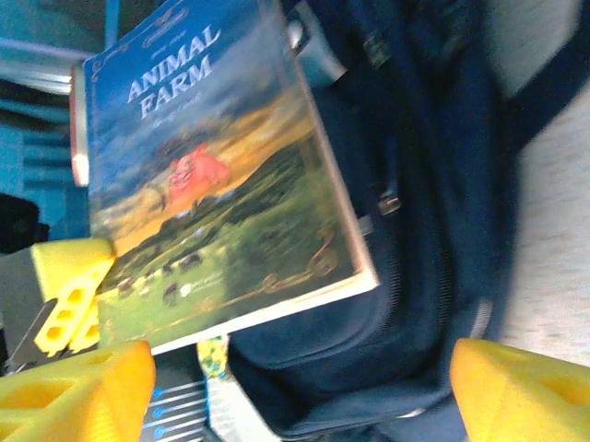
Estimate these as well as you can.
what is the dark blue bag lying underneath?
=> the animal farm book
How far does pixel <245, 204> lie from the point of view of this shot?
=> 0.166 meters.
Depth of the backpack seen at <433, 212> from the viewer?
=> 0.174 meters.
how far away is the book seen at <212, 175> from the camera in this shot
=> 0.179 meters.
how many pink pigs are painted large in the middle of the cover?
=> just one
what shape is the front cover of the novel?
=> rectangular
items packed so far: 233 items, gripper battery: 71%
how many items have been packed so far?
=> 233 items have been packed so far.
